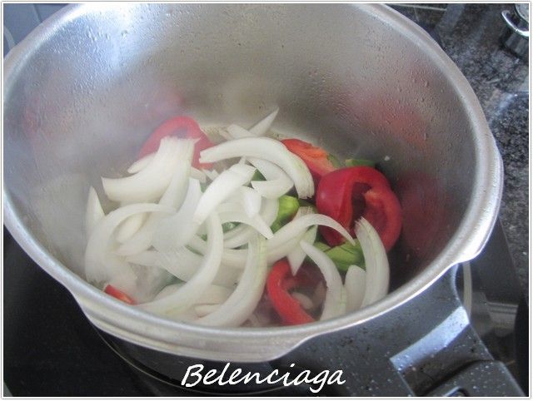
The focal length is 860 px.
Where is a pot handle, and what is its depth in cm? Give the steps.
Pixel: (411, 352)
Edge pixels: (275, 362), (500, 362)
Size in the image = 500 - 275 = 225 px
Real size ~ 10.2 cm
Distance = focal length * real size / size in the image = 860 * 10.2 / 225 = 39.0 cm
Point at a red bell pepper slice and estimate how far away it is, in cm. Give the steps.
Pixel: (351, 198)
Edge pixels: (319, 185), (400, 223)
Size in the image = sqrt((400 - 319)**2 + (223 - 185)**2) = 89 px
Real size ~ 5.2 cm
Distance = focal length * real size / size in the image = 860 * 5.2 / 89 = 50.2 cm
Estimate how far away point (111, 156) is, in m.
0.521
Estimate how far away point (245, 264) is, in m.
0.456
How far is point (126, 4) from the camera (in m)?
0.474
